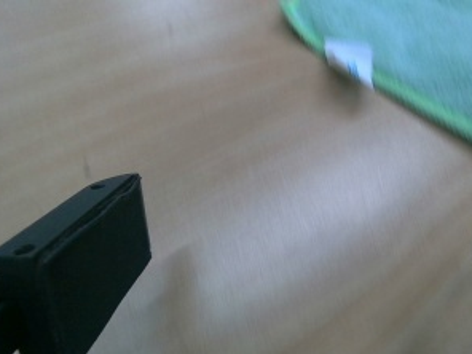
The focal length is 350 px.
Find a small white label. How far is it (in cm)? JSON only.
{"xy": [348, 53], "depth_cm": 16.0}
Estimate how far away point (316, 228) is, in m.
0.123
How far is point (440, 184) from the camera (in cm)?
13.4
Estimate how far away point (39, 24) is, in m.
0.157
